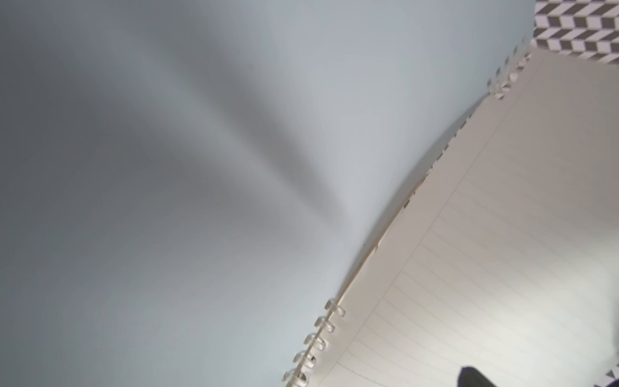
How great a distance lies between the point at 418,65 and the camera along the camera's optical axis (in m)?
0.12

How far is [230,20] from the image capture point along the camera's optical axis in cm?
6.0

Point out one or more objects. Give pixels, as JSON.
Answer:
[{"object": "wire rings", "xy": [316, 345]}]

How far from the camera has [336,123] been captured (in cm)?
9.8

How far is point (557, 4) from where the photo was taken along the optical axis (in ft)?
1.57

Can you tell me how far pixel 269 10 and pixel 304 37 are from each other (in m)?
0.01

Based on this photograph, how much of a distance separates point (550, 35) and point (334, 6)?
66.0 cm

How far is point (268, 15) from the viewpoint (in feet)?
0.21

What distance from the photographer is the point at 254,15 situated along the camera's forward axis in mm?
63

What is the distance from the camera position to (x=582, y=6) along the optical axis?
1.549ft

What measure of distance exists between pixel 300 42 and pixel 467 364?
228mm

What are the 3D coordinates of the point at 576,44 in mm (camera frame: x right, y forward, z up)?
(479, 526, 251)

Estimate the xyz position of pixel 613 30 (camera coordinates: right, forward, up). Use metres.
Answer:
(0.503, 0.487, 0.253)

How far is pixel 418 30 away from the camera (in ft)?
0.35
